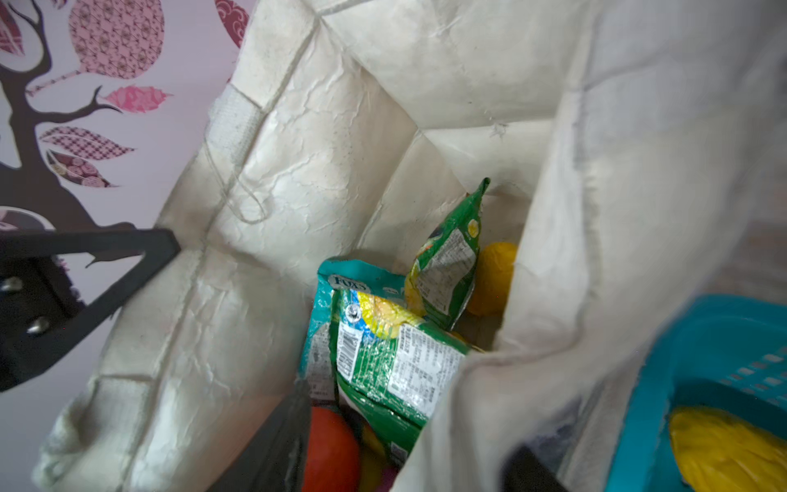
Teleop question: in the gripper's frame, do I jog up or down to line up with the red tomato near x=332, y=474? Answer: Down.
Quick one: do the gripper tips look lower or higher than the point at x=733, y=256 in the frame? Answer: Lower.
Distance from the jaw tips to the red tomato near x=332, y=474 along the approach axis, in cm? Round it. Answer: 3cm.
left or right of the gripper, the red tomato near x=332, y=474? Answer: Left.
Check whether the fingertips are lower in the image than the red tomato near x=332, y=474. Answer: No.
